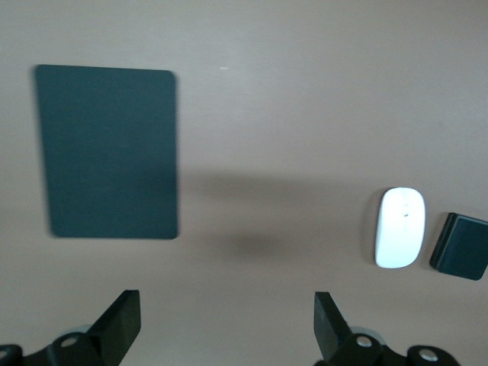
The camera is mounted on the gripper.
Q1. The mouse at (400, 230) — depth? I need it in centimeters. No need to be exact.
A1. roughly 39 cm

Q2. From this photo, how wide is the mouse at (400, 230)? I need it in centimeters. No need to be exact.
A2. roughly 6 cm

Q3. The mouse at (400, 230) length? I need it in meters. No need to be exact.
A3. roughly 0.11 m

